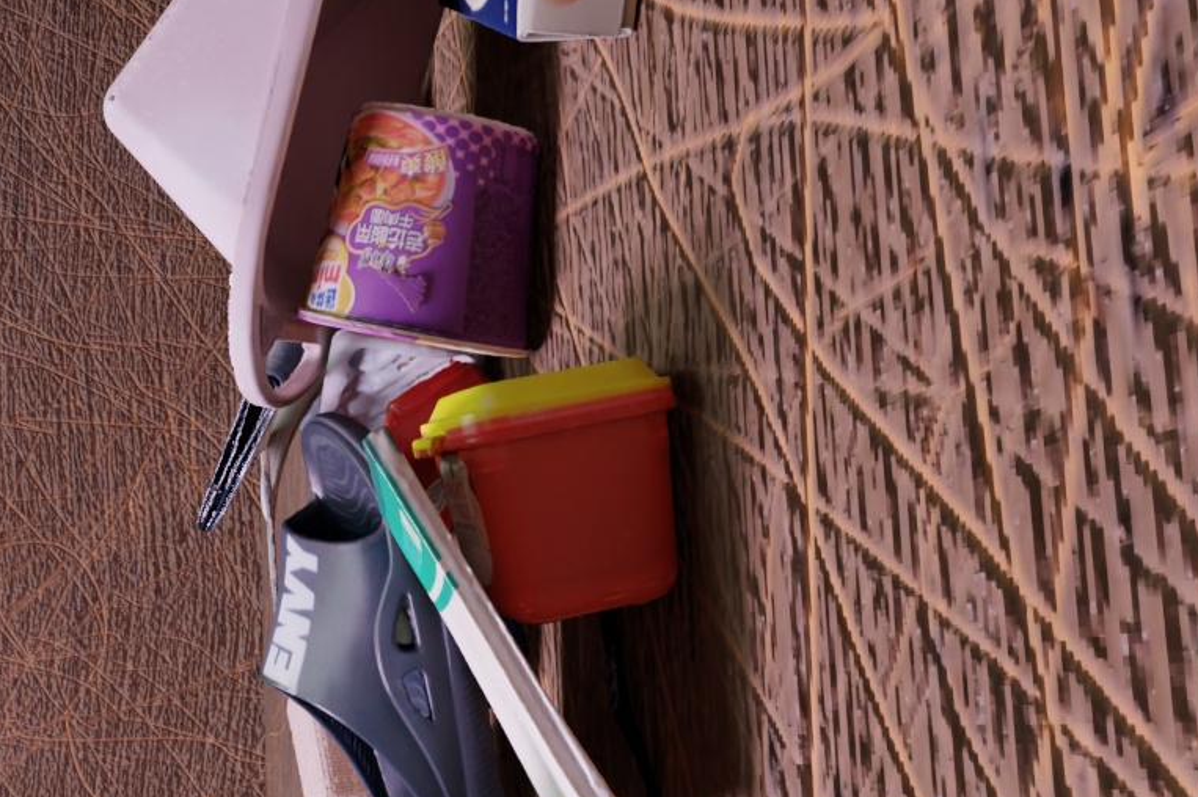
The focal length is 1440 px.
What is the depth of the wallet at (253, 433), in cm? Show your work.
Endpoints: (291, 341), (198, 530)
Real size ≈ 12.0 cm
Size in the image = √((291 − 198)² + (530 − 341)²) = 211 px
Depth = focal length × real size / size in the image = 1440 × 12.0 / 211 = 81.9 cm
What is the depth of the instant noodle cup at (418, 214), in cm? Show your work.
Endpoints: (450, 112), (409, 341)
Real size ≈ 10.5 cm
Size in the image = √((450 − 409)² + (341 − 112)²) = 233 px
Depth = focal length × real size / size in the image = 1440 × 10.5 / 233 = 64.9 cm
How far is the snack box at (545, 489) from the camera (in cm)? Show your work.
Endpoints: (545, 372), (545, 622)
Real size ≈ 8.5 cm
Size in the image = 622 − 372 = 250 px
Depth = focal length × real size / size in the image = 1440 × 8.5 / 250 = 49.0 cm
